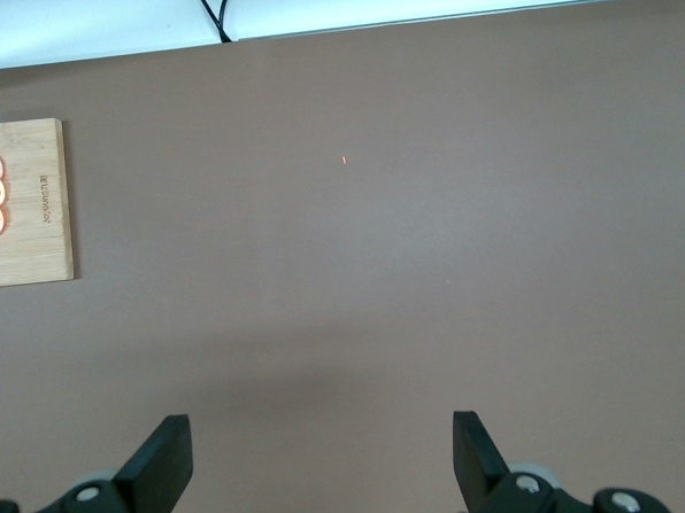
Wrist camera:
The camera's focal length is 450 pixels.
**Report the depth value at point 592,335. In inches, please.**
24.6 in

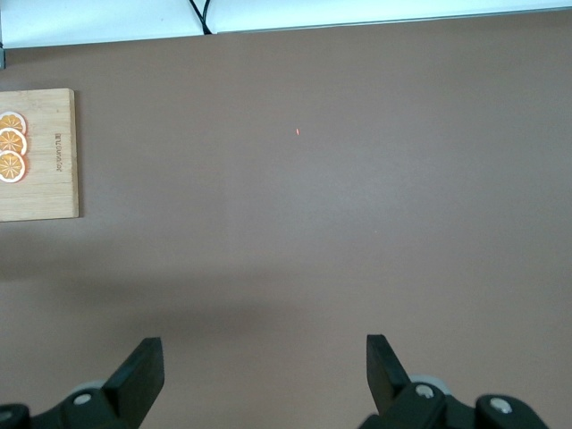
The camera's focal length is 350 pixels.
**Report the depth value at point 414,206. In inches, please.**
24.7 in

